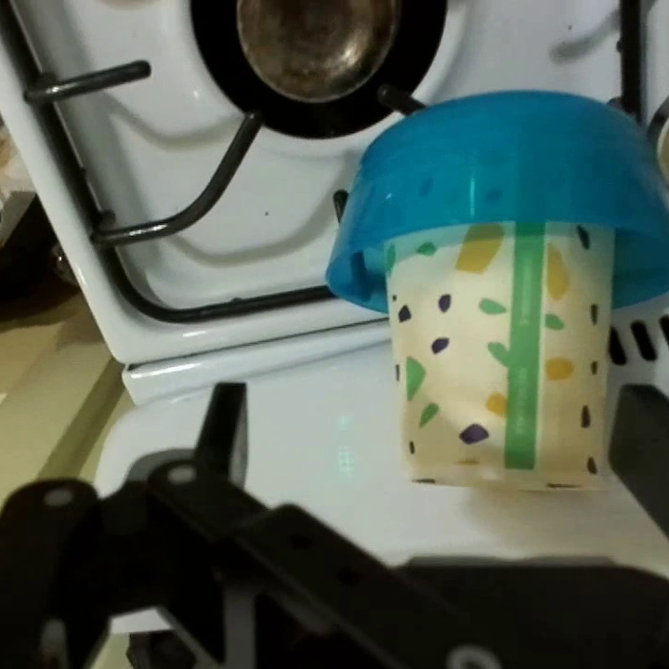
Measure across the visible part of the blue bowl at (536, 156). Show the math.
Actual size ≈ 9.8 cm
Opposite edges: (347, 203), (666, 196)
Size in pixels = √((666 - 347)² + (203 - 196)²) = 319 px
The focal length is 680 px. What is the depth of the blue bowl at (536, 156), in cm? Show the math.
Distance = focal length × actual size / size in pixels = 680 × 9.8 / 319 = 20.9 cm
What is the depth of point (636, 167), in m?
0.203
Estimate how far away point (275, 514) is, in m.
0.096
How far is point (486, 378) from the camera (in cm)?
20.0
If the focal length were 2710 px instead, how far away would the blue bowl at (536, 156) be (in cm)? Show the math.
Distance = focal length × actual size / size in pixels = 2710 × 9.8 / 319 = 83.3 cm
